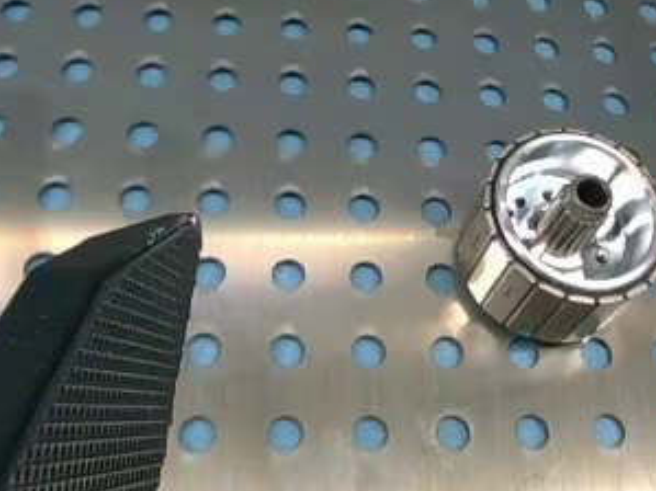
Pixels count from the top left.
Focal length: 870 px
Prompt: Is the surface at column 551, row 209 further back in the scene than the surface at column 444, row 198?
Response: Nope

Prompt: How far does the metal roller located at column 562, row 235 lie from the point of view of this shot? [inches]
Response: 7.0 in.

Prompt: Checking: how far is the surface at column 148, row 303 from my camera right now? [inches]
Response: Depth: 3.5 in.

Prompt: Tell me how far into the scene the surface at column 211, row 393 sits, measured from the camera. [inches]
Response: Close to 7.3 in.

Prompt: depth from camera for the surface at column 257, row 255
[inches]
Response: The depth is 7.9 in.

Prompt: If you measured straight from the surface at column 624, row 174 to the metal roller located at column 562, row 235 with a ruler, what would you get? [inches]
Response: The distance is about 0.9 in.

Prompt: I need the actual distance from the surface at column 148, row 303 to the surface at column 551, row 209, not the on-screen one. [inches]
Response: Somewhere around 4.4 in.

